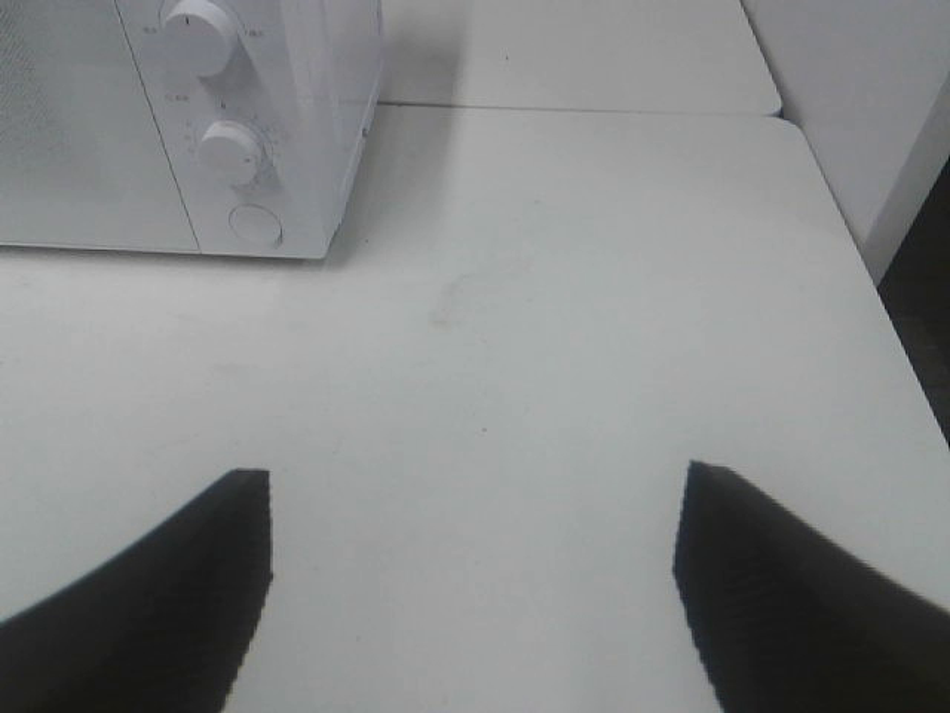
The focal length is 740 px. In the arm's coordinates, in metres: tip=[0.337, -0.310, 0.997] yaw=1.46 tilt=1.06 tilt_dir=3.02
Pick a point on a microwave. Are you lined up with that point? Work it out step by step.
Microwave: at (199, 127)
Where the gripper would land, going straight down: below the picture
Offset right in the picture ≈ -0.162 m
Offset up in the picture ≈ 0.342 m
Picture right, in the arm's axes = (cos(yaw), sin(yaw)) = (cos(1.46), sin(1.46)) = (0.111, 0.994)
Picture up, in the arm's axes = (-sin(yaw), cos(yaw)) = (-0.994, 0.111)
Move = offset right × picture right + offset up × picture up = -0.162 × (0.111, 0.994) + 0.342 × (-0.994, 0.111) = (-0.358, -0.123) m
Goal = tip + move = (0.337, -0.310) + (-0.358, -0.123) = (-0.021, -0.433) m
Distance to move = √((-0.358)² + (-0.123)²) = 0.379 m
Lined up (within 0.02 m)? 0.379 ≥ 0.02, so no
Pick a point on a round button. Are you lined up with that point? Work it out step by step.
Round button: at (256, 223)
Where the gripper would land, going straight down: below the picture
Offset right in the picture ≈ -0.141 m
Offset up in the picture ≈ 0.335 m
Picture right, in the arm's axes = (cos(yaw), sin(yaw)) = (cos(1.46), sin(1.46)) = (0.111, 0.994)
Picture up, in the arm's axes = (-sin(yaw), cos(yaw)) = (-0.994, 0.111)
Move = offset right × picture right + offset up × picture up = -0.141 × (0.111, 0.994) + 0.335 × (-0.994, 0.111) = (-0.349, -0.103) m
Goal = tip + move = (0.337, -0.310) + (-0.349, -0.103) = (-0.012, -0.413) m
Distance to move = √((-0.349)² + (-0.103)²) = 0.364 m
Lined up (within 0.02 m)? 0.364 ≥ 0.02, so no
